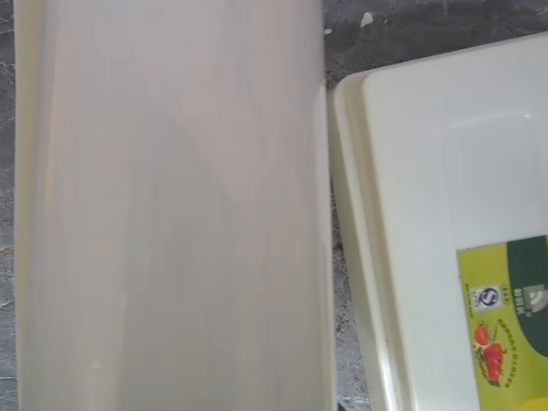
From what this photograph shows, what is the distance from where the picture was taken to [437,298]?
14.4 cm

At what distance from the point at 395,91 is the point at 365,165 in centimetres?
2.4

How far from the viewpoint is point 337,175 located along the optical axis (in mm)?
158

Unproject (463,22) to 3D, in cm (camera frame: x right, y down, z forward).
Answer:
(7.5, -7.2, 18.5)

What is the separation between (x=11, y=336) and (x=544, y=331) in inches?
8.20

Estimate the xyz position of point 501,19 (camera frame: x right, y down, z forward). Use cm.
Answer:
(9.0, -7.2, 18.7)

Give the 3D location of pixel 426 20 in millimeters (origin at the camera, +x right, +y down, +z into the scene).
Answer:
(60, -73, 182)

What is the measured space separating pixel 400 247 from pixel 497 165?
0.132 feet

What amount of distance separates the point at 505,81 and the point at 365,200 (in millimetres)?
57

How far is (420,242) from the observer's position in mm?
143

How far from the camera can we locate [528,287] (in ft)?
0.493

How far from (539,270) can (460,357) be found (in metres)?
0.037

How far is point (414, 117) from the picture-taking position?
0.468 ft

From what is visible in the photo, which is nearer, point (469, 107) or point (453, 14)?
point (469, 107)

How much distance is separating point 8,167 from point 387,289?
16.4cm

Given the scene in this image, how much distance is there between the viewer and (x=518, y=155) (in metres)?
0.149

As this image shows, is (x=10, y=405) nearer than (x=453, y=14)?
Yes

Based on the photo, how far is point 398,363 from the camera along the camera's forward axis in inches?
5.70

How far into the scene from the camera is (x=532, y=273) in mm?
150

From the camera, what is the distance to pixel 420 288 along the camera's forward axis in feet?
0.470
